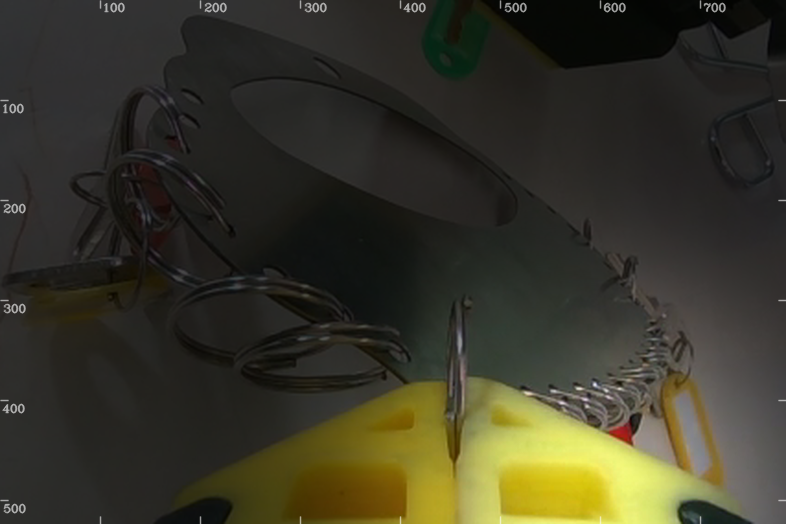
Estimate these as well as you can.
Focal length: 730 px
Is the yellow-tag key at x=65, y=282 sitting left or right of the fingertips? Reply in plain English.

From what I can see, left.

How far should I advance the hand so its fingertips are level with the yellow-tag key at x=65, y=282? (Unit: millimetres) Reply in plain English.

50 mm forward.

